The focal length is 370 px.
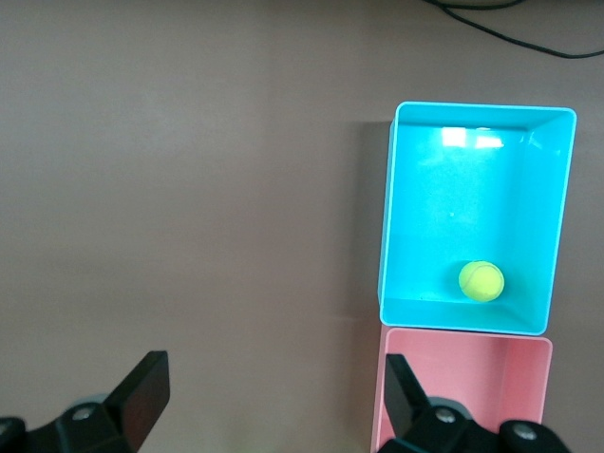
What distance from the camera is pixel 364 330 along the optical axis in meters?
0.647

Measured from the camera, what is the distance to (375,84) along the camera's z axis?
1.962ft

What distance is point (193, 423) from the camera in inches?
27.21

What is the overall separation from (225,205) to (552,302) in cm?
58.5

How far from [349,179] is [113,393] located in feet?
1.764

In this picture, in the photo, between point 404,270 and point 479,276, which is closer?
point 479,276

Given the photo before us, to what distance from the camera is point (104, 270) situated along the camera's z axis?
2.185 feet

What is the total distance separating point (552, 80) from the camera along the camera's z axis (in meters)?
0.579

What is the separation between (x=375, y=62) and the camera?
0.594m

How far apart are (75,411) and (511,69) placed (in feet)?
2.273

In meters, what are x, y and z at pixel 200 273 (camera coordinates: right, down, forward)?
(-0.180, 0.084, 0.655)

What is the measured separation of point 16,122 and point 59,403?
530mm

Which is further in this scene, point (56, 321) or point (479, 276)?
point (56, 321)

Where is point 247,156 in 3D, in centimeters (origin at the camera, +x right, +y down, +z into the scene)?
(-9.3, -11.9, 62.5)

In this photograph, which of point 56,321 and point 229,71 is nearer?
point 229,71

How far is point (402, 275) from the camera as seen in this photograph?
2.074 feet

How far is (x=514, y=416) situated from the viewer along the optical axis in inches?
23.86

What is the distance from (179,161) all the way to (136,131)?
0.092 metres

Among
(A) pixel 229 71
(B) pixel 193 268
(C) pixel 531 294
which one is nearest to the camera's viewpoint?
(C) pixel 531 294

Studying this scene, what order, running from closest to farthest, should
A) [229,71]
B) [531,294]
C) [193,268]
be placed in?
[531,294]
[229,71]
[193,268]

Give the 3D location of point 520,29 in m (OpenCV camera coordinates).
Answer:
(0.346, -0.311, 0.574)

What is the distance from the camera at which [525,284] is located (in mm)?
571

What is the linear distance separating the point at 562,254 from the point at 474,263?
0.523 ft
